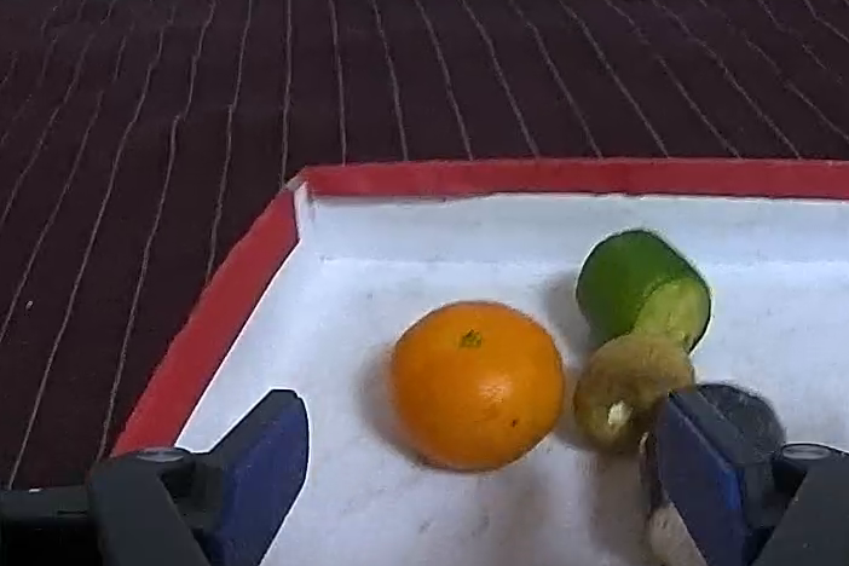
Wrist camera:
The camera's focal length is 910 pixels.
In this photo, which way must the orange @ <477, 371> travel vertically to reach the green fruit @ <637, 284>: up or down?
Options: down | up
up
Keeping the orange @ <477, 371> where it is, which way must the green fruit @ <637, 284> be moved to reach it, right or left?
Options: left | right
left
Is the orange @ <477, 371> wider than what fits between fingers that open to 8cm?
Options: Yes | No
No
